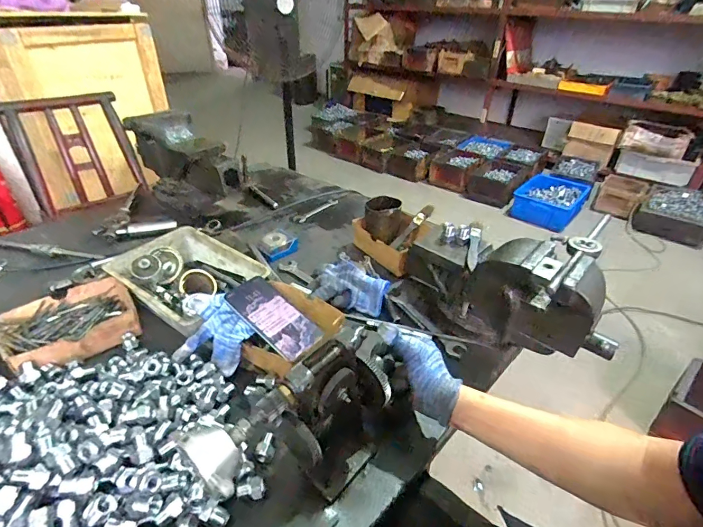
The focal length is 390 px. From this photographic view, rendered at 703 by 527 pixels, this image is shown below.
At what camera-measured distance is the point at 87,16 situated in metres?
1.723

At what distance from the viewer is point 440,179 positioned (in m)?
2.727

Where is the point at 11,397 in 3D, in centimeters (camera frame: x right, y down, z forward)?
(-44.4, 17.5, 51.5)

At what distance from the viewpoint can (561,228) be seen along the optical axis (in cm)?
238.9

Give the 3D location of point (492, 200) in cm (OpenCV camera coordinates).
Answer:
(91.1, -40.4, 254.4)

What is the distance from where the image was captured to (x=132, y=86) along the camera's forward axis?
198.1 centimetres

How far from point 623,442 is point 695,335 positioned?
5.233 ft

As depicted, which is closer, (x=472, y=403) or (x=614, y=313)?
(x=472, y=403)

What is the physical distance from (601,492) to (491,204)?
7.671 ft

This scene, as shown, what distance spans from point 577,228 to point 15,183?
3061 mm

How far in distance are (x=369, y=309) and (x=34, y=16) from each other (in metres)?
1.987

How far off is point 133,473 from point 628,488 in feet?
1.578

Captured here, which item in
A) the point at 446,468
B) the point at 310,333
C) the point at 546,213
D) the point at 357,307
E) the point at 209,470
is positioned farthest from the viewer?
the point at 546,213

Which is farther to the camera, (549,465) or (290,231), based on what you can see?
(290,231)

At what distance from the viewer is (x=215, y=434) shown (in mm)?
307

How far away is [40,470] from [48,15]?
2.025 meters

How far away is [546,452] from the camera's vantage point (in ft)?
1.356

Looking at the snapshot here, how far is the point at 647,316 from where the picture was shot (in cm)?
160.5

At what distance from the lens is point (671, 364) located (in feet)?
4.869

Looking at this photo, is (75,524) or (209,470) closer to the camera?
(209,470)

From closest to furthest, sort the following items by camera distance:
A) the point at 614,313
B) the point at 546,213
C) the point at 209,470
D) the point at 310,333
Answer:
the point at 209,470 → the point at 310,333 → the point at 614,313 → the point at 546,213

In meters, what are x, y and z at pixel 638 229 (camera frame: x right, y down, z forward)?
(1.643, -0.192, 2.262)

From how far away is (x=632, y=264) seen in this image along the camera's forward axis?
2.004 meters
